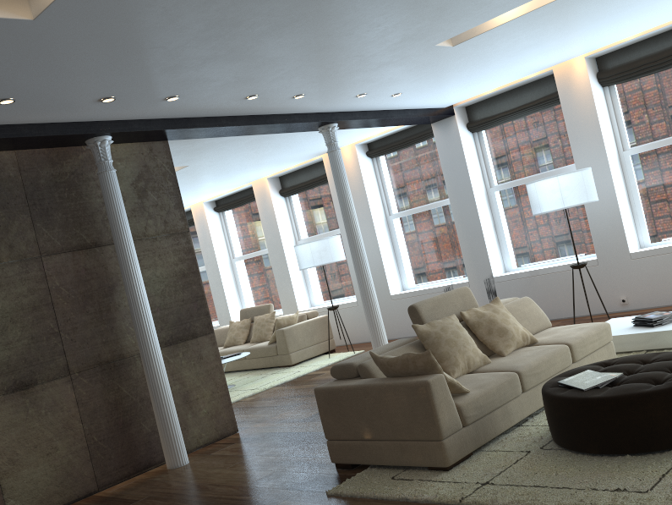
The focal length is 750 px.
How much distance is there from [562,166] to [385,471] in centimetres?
601

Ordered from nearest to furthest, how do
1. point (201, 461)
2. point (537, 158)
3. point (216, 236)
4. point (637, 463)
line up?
point (637, 463) < point (201, 461) < point (537, 158) < point (216, 236)

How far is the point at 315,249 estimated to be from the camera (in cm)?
1059

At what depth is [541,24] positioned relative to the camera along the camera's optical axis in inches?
267

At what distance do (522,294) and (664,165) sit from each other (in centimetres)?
230

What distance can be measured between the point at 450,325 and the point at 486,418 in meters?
0.93

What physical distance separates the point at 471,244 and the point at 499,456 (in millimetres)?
5894

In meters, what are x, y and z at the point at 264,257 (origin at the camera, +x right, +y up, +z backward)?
(-1.31, -0.09, -13.58)

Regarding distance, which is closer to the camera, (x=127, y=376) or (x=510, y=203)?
(x=127, y=376)

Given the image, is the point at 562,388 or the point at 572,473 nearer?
the point at 572,473

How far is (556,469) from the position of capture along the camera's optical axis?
13.6 feet

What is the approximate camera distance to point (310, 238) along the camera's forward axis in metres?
12.7

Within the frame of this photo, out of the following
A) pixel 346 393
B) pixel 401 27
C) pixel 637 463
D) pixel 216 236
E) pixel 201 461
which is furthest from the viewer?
pixel 216 236

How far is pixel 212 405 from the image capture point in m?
7.02

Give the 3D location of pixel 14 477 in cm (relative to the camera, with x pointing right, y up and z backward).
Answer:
(-246, -172, -559)

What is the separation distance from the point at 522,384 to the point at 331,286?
7.48 m

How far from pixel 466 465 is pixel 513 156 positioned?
6.28 m

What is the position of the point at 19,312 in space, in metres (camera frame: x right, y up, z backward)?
(-2.53, -0.48, -5.85)

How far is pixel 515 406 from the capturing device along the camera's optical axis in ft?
16.8

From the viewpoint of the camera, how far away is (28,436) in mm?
5723

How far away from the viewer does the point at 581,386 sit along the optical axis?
14.4 ft

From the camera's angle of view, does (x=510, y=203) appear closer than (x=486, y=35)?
No

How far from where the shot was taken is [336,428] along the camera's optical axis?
16.6ft
